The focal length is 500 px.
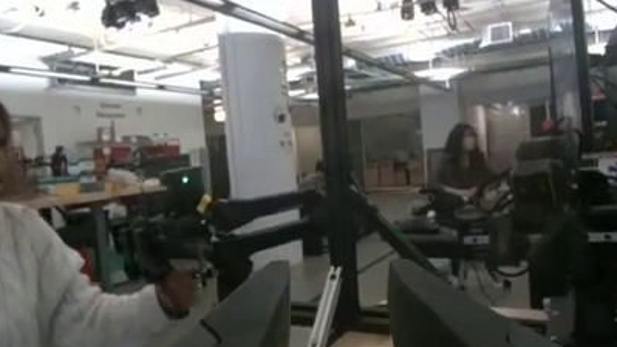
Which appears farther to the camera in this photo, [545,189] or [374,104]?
[374,104]

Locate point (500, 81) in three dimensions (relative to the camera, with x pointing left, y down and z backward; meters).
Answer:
(-1.681, -0.806, -4.499)

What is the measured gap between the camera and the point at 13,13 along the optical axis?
420.2cm

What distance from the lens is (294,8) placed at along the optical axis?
12.740 ft

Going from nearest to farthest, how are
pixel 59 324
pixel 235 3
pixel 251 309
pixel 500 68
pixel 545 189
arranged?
pixel 251 309, pixel 545 189, pixel 59 324, pixel 235 3, pixel 500 68

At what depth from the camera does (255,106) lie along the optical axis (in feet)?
11.456

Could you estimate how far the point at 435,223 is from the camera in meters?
1.341

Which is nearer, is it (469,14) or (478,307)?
(478,307)

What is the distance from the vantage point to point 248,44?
3494mm

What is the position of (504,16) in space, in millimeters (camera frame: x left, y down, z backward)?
(-1741, -1393, -4566)

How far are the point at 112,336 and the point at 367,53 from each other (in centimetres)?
420.1

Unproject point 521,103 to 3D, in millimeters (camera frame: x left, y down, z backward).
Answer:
(-1849, -609, -4442)

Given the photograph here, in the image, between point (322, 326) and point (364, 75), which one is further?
point (364, 75)

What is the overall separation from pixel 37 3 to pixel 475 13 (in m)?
3.752

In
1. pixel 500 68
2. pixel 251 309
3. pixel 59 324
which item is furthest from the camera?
pixel 500 68

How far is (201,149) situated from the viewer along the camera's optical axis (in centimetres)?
483.5

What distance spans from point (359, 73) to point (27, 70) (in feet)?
9.647

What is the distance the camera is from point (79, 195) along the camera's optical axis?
2873 millimetres

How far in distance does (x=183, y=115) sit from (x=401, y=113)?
6.712ft

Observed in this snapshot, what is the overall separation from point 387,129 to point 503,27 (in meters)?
1.369

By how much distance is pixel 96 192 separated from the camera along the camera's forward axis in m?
2.960

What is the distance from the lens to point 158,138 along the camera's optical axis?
4708 mm

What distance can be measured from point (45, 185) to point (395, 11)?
127.62 inches
